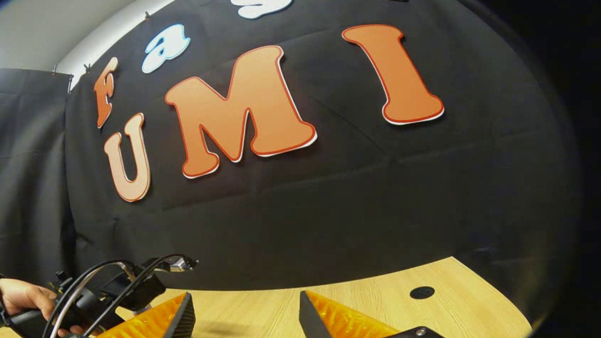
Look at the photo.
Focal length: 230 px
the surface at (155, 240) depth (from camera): 60.5 cm.
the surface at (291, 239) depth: 50.7 cm.
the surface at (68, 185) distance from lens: 66.6 cm.
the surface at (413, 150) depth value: 44.3 cm.
